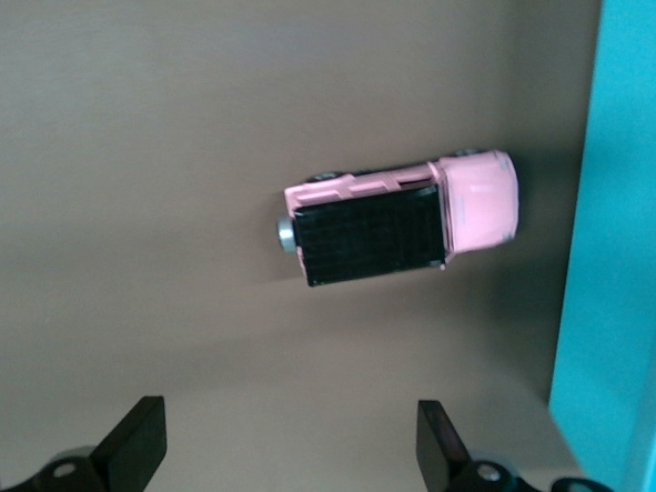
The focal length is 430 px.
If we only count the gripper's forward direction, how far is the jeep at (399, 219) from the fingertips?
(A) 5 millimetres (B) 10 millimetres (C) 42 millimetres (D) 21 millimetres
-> C
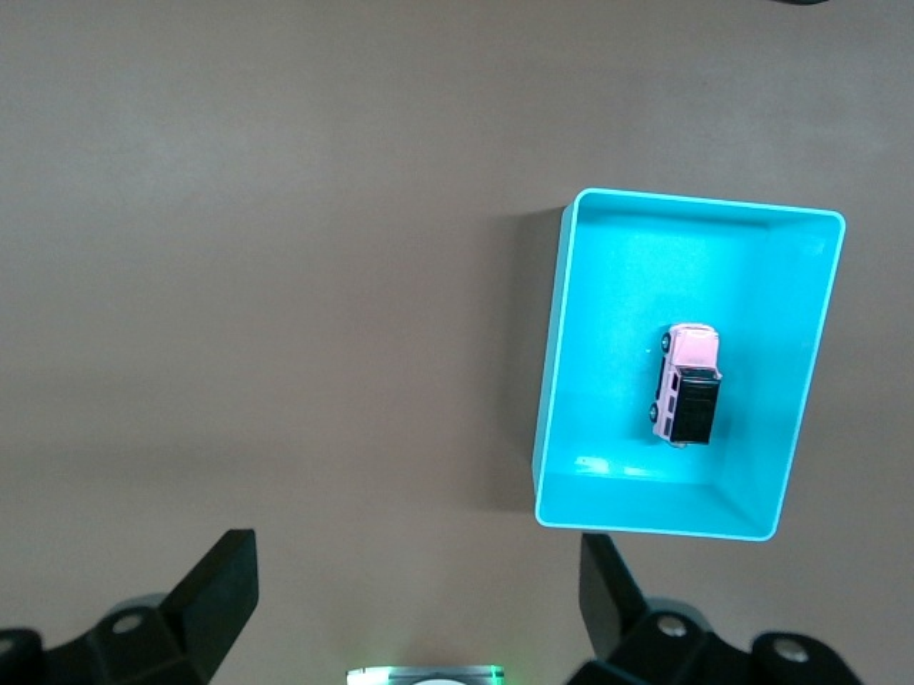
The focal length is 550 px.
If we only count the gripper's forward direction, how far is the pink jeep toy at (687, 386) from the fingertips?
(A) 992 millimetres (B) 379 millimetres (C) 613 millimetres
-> B
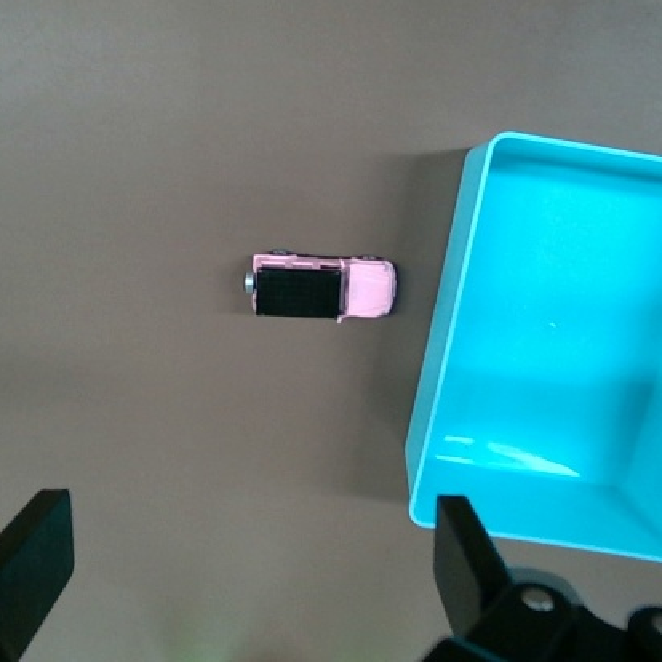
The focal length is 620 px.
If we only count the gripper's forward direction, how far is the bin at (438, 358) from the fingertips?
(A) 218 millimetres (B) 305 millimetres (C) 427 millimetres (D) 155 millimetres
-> B
